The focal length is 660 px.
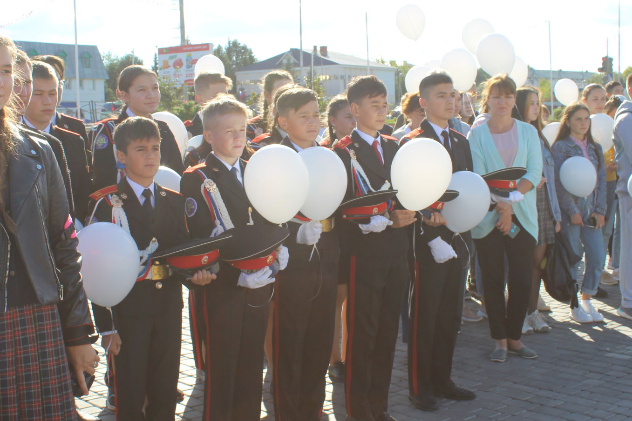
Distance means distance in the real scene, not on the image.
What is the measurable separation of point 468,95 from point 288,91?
16.1ft

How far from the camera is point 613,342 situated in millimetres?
6037

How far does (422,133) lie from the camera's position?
4837 mm

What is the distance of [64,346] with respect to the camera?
243 cm

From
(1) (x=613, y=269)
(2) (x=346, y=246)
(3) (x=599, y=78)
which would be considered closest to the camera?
(2) (x=346, y=246)

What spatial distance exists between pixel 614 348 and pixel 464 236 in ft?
6.31

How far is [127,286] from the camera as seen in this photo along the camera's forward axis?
3134mm

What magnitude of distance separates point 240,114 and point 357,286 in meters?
1.34

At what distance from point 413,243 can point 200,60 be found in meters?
6.06

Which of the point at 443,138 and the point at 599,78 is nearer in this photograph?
the point at 443,138

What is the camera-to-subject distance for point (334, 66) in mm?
74725

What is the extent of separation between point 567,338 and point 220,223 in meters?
4.00

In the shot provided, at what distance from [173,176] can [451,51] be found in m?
4.41

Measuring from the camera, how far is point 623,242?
692 cm

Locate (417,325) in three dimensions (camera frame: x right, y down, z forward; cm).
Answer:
(70, 80, 469)

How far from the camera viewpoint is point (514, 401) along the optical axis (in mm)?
4684

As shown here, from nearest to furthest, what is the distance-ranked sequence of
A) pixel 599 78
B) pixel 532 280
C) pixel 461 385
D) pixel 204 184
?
pixel 204 184
pixel 461 385
pixel 532 280
pixel 599 78

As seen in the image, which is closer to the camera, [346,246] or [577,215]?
[346,246]

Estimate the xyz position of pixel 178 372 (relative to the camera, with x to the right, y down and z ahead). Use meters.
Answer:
(-0.70, 0.82, 3.36)

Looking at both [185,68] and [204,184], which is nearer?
[204,184]

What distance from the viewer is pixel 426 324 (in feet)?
15.3

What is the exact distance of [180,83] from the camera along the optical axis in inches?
1788

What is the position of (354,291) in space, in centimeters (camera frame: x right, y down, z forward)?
(24, 51, 418)
